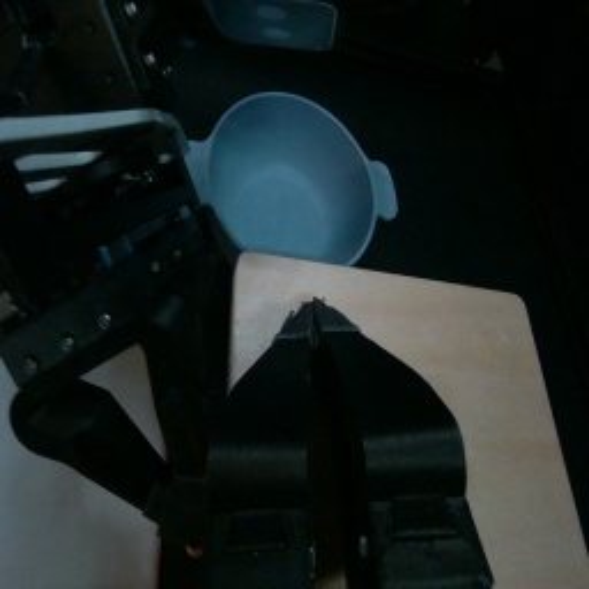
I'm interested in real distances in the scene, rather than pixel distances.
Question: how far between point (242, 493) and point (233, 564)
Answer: 0.009 metres.

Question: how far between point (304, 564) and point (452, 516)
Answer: 0.029 metres.

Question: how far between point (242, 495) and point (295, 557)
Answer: 0.013 metres.

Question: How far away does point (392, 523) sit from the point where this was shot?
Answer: 0.069 metres.

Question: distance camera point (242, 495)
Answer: 0.070 metres.

